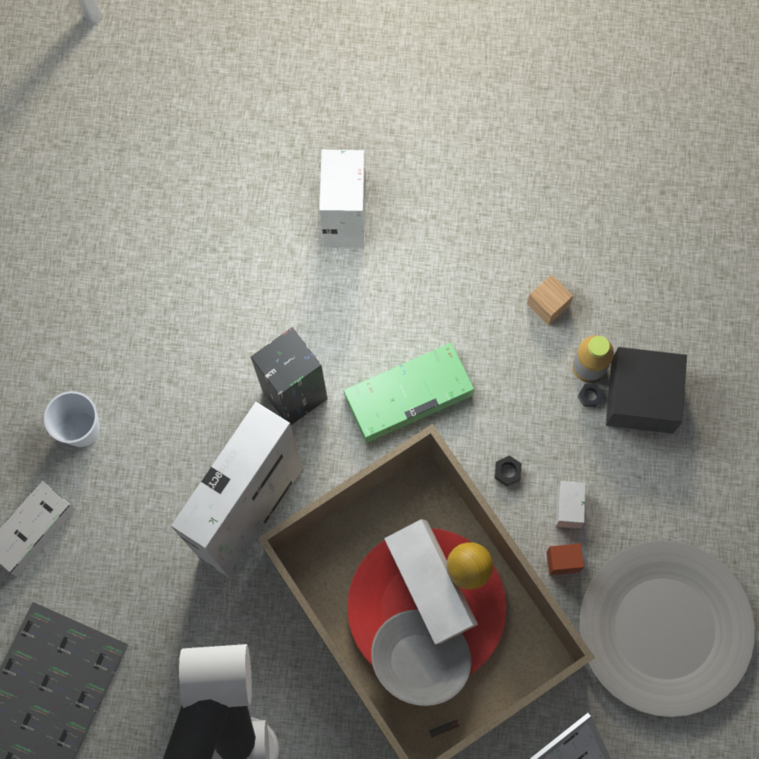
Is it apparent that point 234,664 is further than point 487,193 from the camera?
No

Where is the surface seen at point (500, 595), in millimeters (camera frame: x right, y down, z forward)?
(177, 316, 2131)

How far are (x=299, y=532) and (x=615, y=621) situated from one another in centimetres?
48.4

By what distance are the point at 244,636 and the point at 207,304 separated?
0.519 meters

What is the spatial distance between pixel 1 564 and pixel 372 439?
57.8 centimetres

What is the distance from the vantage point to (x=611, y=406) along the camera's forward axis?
2173 mm

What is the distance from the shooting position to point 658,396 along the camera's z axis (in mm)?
2153

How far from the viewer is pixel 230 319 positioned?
7.452 feet

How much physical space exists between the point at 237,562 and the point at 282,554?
70 mm

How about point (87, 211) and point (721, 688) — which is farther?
point (87, 211)

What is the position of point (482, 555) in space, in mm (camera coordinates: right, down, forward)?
(146, 249, 2060)

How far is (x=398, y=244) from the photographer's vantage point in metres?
2.301

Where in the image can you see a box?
[647,390]

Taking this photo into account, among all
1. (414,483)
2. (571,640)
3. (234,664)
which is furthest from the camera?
(414,483)

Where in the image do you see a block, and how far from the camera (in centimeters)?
(549,300), 222.3 centimeters

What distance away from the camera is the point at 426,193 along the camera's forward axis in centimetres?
232.4

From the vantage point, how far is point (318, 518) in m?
2.144

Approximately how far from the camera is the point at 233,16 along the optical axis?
2412mm

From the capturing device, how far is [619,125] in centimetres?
235.1
